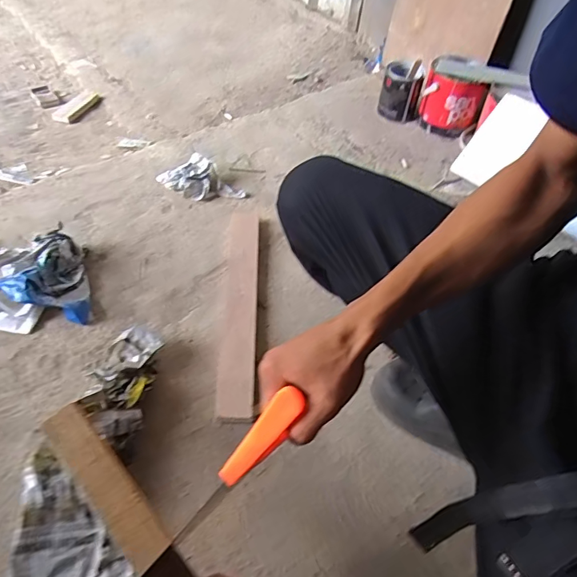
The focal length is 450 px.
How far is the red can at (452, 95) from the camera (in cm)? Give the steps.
Edge pixels: (465, 57), (441, 135)
Real size: about 22.3 cm
Size in pixels = sqrt((465 - 441)^2 + (135 - 57)^2) = 82 px
Depth = focal length * real size / size in pixels = 450 * 22.3 / 82 = 122.4 cm
